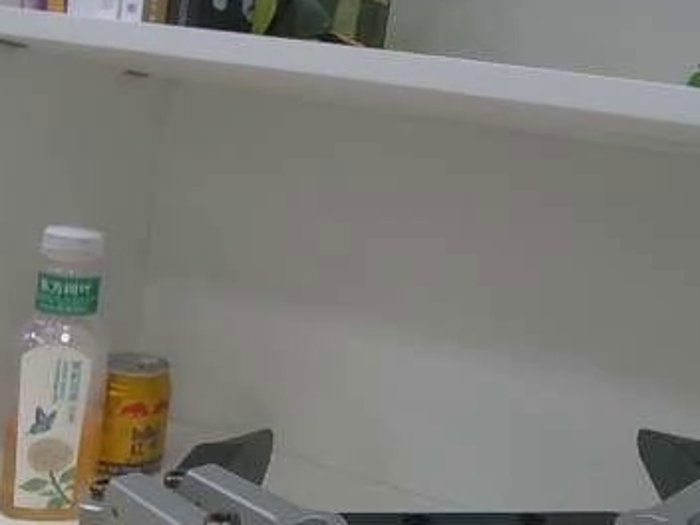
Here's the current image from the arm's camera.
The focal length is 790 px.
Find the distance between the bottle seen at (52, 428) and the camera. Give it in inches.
The distance between the lens and the bottle seen at (52, 428) is 20.9 in.
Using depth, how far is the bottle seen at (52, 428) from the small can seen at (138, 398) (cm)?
The vector from the bottle seen at (52, 428) to the small can seen at (138, 398) has a length of 8.6 cm.
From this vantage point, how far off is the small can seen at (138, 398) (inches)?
The distance between the lens and the small can seen at (138, 398) is 24.0 in.
